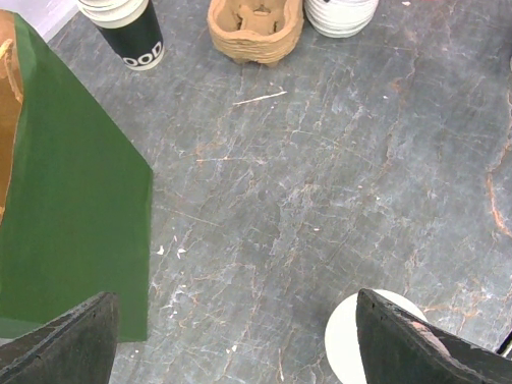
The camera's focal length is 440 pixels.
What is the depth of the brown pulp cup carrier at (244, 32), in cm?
51.3
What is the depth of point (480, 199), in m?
0.493
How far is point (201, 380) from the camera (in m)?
0.479
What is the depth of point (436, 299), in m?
0.469
